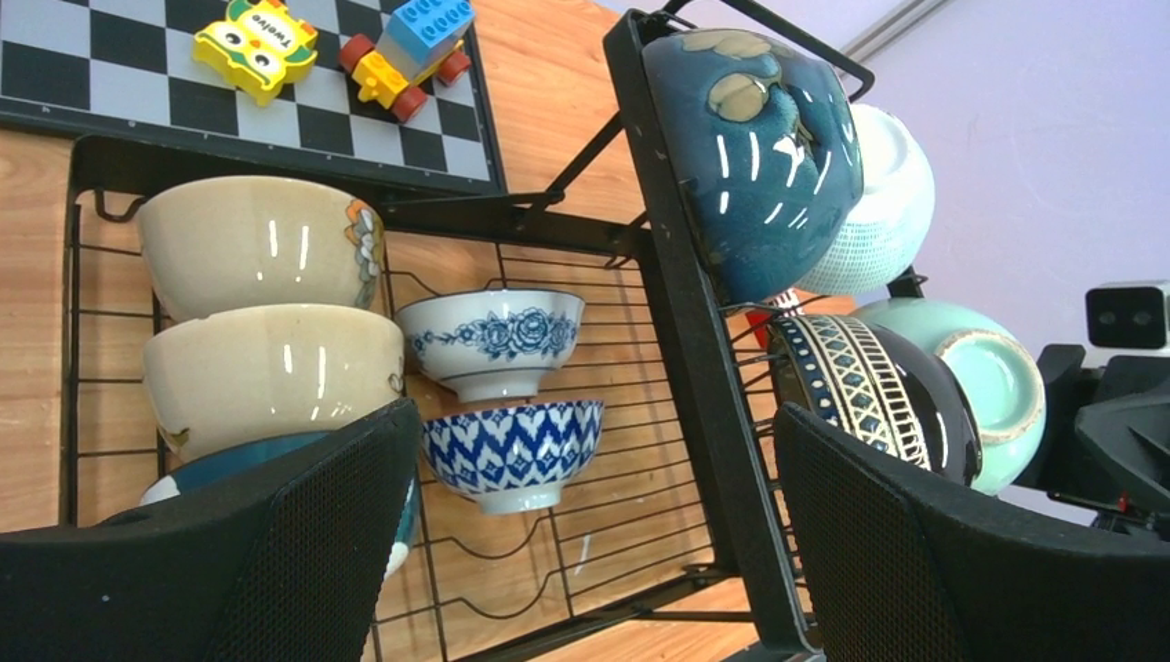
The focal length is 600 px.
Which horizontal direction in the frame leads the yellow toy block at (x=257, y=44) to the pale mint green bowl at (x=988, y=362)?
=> right
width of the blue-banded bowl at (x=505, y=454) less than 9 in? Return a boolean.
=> true
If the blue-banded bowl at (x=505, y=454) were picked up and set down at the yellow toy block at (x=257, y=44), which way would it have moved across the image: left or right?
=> left
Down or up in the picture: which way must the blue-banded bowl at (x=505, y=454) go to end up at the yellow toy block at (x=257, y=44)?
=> up
